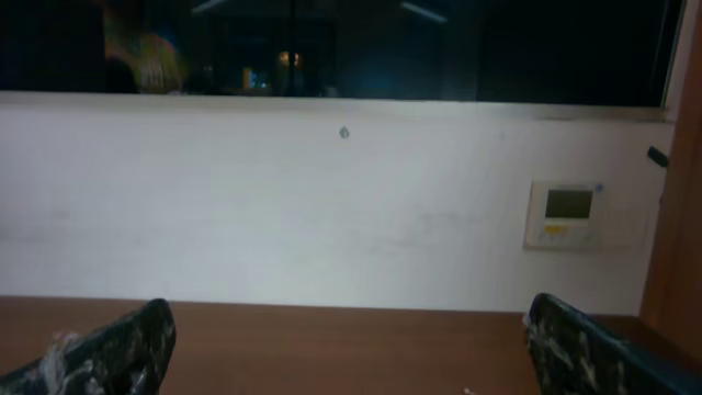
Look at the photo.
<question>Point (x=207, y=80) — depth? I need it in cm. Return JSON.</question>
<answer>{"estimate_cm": 63.9}</answer>
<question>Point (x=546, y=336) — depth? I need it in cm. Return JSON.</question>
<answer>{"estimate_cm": 8.5}</answer>
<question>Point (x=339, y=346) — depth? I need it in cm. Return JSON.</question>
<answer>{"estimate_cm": 57.4}</answer>
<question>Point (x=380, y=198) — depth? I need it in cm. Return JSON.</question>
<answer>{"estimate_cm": 64.8}</answer>
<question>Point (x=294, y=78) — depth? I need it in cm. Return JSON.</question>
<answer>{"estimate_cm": 63.8}</answer>
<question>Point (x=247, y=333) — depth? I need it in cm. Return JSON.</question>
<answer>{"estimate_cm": 60.3}</answer>
